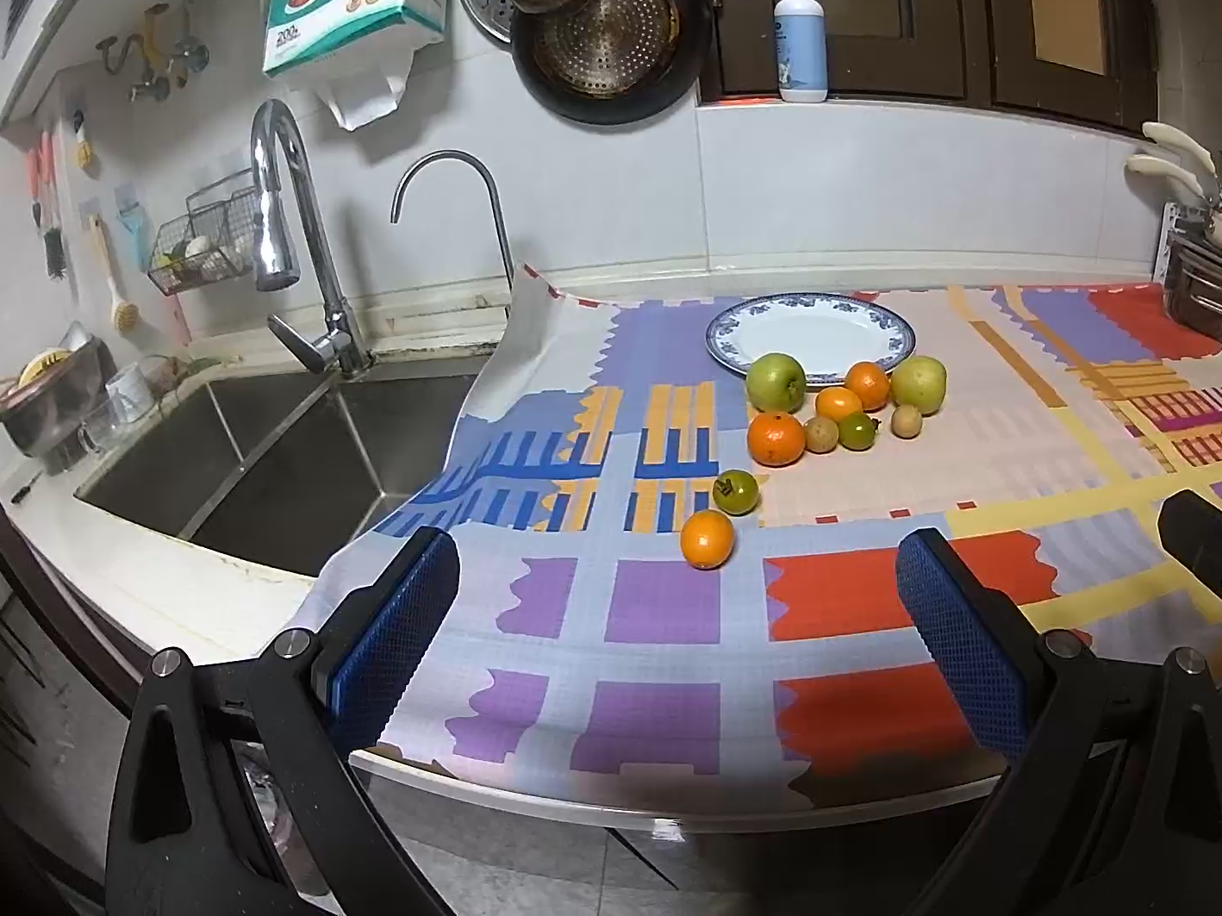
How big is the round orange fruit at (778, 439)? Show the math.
True size ≈ 4.1 cm
Edge pixels: (747, 439), (805, 439)
Size in the image = 805 − 747 = 58 px
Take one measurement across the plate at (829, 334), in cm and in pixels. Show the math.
True size ≈ 21.8 cm
Edge pixels: (706, 339), (914, 339)
Size in the image = 914 − 706 = 208 px
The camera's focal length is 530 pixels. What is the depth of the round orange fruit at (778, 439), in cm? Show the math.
Distance from the camera = focal length × true size ÷ size in the image = 530 × 4.1 ÷ 58 = 37.5 cm
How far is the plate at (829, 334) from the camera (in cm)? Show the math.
Distance from the camera = focal length × true size ÷ size in the image = 530 × 21.8 ÷ 208 = 55.5 cm
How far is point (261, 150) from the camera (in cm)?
34.9
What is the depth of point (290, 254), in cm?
37.4
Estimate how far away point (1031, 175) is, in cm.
54.6
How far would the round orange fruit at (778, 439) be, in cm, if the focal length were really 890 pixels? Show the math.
Distance from the camera = focal length × true size ÷ size in the image = 890 × 4.1 ÷ 58 = 62.9 cm
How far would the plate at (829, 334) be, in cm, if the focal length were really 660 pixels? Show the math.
Distance from the camera = focal length × true size ÷ size in the image = 660 × 21.8 ÷ 208 = 69.2 cm
